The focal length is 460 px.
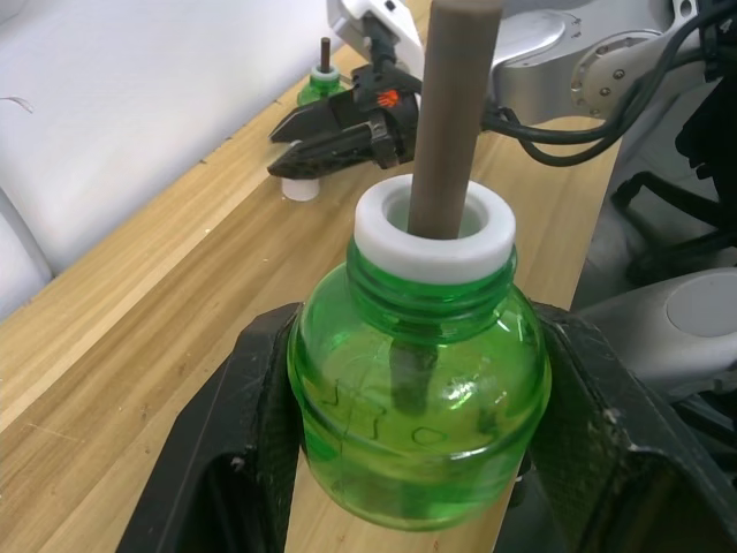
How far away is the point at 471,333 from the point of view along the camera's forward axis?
65mm

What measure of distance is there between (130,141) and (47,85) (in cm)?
6.8

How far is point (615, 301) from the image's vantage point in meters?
0.396

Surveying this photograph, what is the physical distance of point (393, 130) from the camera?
0.268 m

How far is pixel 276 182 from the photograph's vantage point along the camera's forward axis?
1.190 ft

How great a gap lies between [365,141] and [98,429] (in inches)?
8.73

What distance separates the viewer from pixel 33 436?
240mm

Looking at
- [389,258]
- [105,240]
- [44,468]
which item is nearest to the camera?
[389,258]

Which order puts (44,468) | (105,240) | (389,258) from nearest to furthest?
(389,258), (44,468), (105,240)

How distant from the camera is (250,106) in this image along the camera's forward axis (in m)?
0.412

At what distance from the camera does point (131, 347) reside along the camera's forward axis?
27.3 centimetres

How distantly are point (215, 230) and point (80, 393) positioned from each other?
0.135 meters

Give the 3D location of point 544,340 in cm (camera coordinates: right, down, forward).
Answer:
(2.9, 1.1, 7.4)

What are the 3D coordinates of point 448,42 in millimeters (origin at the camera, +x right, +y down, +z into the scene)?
(9, -27, 53)

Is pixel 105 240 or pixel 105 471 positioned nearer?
pixel 105 471

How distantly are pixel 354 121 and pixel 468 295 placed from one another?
0.846 feet

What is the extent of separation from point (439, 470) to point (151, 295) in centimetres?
27.5

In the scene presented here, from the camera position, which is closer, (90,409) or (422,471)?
(422,471)

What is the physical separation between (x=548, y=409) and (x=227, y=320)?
244mm

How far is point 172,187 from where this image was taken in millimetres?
350

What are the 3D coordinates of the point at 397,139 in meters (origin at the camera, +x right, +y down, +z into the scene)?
(0.018, -0.080, 0.271)

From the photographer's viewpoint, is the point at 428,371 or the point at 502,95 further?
the point at 502,95

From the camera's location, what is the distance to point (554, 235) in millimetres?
343
